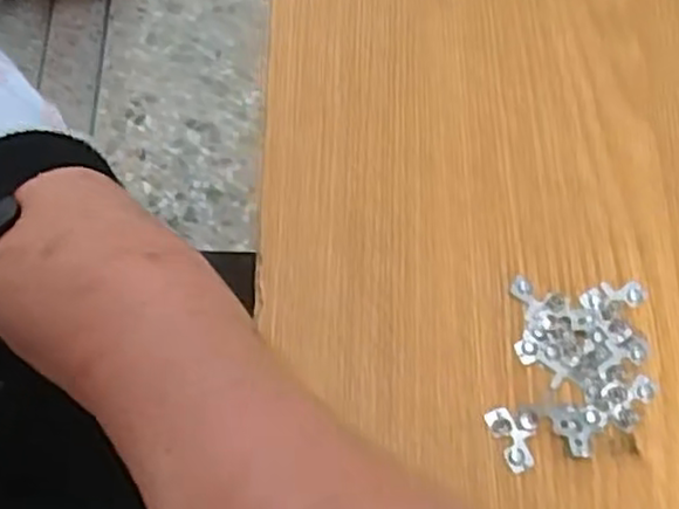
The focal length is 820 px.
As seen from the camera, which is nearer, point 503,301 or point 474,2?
point 503,301

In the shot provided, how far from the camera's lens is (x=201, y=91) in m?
1.236

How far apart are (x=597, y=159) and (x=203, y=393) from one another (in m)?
0.194

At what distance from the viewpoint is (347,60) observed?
32.8 centimetres

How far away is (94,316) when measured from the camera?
201mm

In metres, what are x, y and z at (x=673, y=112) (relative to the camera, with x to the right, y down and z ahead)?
(0.132, -0.056, 0.324)

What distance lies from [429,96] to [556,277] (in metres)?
0.087

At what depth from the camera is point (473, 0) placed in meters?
0.338

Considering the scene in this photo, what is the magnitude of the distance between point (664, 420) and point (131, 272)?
186mm

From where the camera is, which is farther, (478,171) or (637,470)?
(478,171)

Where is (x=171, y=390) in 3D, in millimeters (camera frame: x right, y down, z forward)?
(-39, 31, 189)

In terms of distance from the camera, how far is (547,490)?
0.275 meters

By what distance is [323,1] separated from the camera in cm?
33.7

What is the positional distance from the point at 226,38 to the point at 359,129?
1.023 meters

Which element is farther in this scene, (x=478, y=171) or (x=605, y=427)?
(x=478, y=171)

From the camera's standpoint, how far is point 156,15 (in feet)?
4.281

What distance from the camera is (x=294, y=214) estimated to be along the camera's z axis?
30.7 cm

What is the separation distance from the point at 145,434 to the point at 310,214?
137 mm

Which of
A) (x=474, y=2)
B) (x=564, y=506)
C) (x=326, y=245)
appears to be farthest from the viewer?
(x=474, y=2)

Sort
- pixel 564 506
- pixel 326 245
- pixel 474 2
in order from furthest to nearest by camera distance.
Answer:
pixel 474 2 > pixel 326 245 > pixel 564 506

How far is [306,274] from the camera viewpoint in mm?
298

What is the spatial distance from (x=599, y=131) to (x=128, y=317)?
204 mm

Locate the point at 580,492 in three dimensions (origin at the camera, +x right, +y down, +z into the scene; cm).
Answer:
(7.9, 7.8, 27.4)
